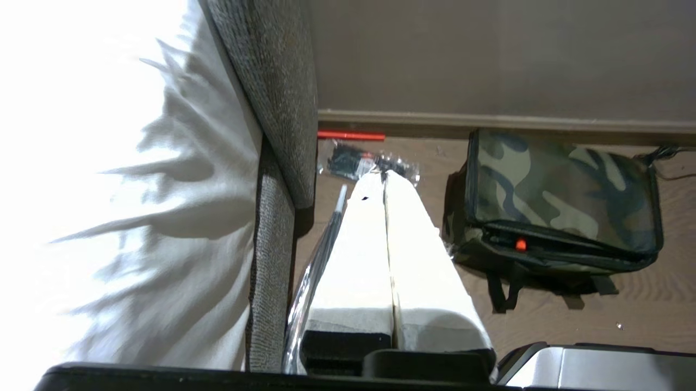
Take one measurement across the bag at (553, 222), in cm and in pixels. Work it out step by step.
Physical span: about 29.0 cm
Endpoints: (545, 287), (564, 144)
Apparent span = sqrt((564 - 545)^2 + (287 - 144)^2) = 144 px
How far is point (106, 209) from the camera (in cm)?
18.5
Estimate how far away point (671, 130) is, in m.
0.80
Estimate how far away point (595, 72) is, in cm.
67.0
